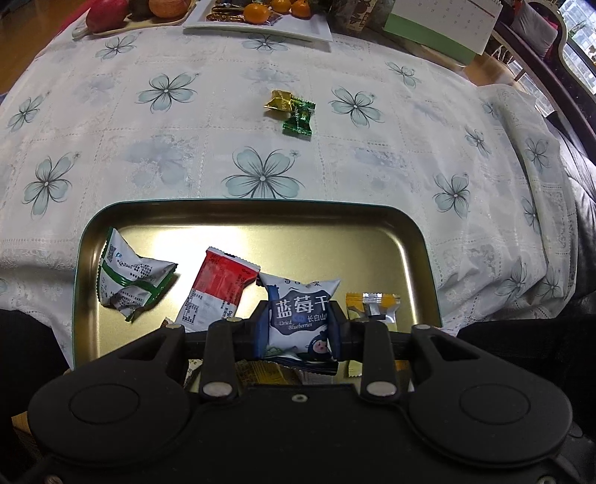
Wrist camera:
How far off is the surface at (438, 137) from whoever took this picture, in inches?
roughly 14.7 inches
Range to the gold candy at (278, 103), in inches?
roughly 11.6 inches
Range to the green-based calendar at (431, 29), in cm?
roughly 40.4 centimeters
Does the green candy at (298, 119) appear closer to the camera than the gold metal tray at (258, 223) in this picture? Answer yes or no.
no
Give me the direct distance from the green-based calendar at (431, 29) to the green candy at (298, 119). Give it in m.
roughly 0.428 meters
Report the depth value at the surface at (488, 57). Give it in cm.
roughly 166.0 centimeters
